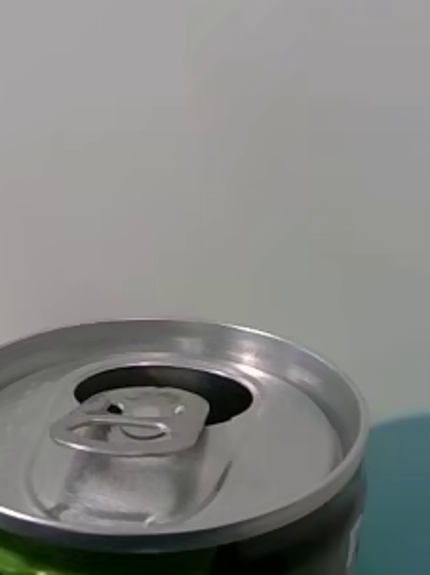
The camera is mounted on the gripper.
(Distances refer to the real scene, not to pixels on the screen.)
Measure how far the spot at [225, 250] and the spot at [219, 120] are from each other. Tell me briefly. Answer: About 8.0 cm, straight-line.
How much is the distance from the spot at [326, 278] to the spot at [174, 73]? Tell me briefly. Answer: Roughly 15.3 cm in a straight line.
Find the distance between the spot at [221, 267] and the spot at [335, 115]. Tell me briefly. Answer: Just about 12.5 cm.
